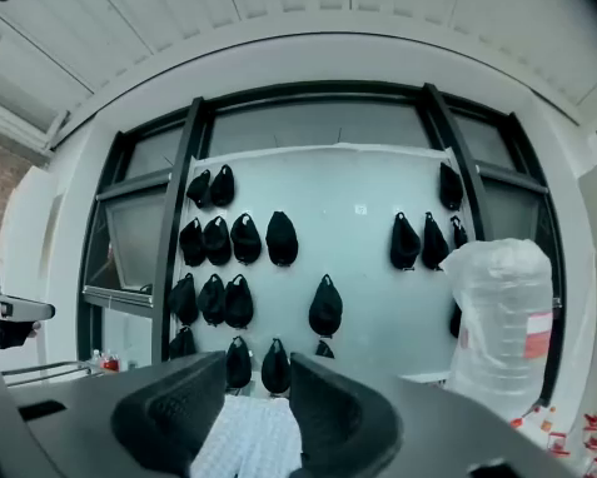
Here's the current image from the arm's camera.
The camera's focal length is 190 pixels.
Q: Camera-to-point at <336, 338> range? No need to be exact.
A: I'd estimate 82cm.
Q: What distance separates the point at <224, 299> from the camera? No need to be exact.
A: I'd say 80cm.
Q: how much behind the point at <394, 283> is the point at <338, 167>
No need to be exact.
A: 17cm behind.
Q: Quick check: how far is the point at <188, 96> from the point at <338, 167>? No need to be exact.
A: Roughly 126cm in a straight line.
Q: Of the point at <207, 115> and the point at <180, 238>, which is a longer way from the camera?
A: The point at <207, 115> is further away.
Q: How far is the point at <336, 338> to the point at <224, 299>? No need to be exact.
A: Around 55cm.
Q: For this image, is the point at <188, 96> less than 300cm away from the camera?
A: yep
